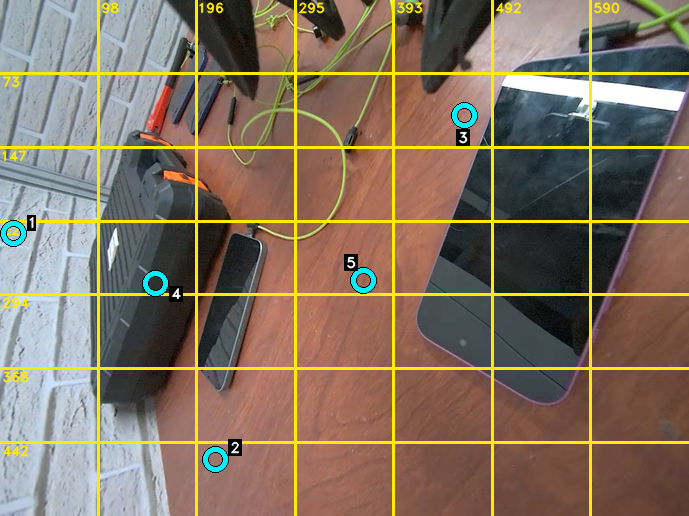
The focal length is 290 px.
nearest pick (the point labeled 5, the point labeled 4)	The point labeled 5.
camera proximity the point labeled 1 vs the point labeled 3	The point labeled 3.
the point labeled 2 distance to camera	30cm.
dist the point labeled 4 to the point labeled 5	26cm.
